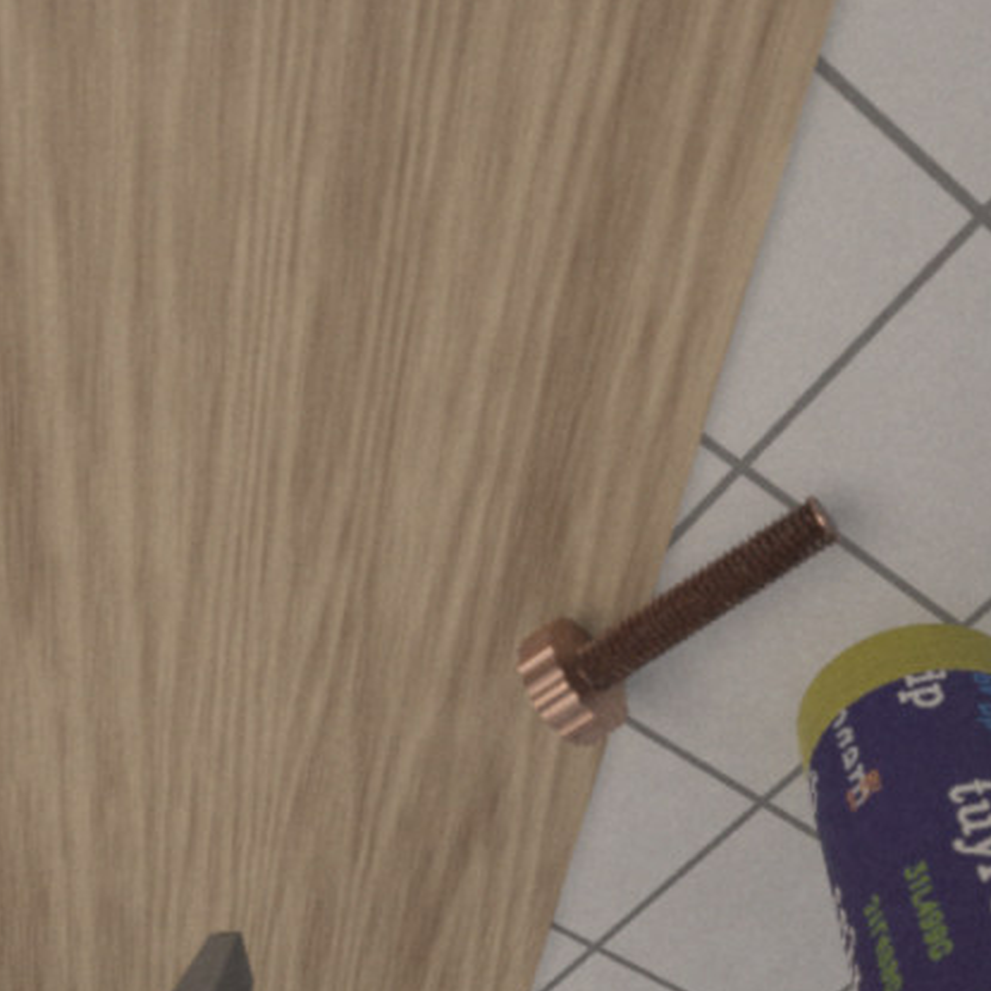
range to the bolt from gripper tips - 77 millimetres
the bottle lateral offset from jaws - right by 54 millimetres
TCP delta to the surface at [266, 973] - left by 87 millimetres; down by 120 millimetres; forward by 86 millimetres
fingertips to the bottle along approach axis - 34 millimetres
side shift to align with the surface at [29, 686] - left by 120 millimetres
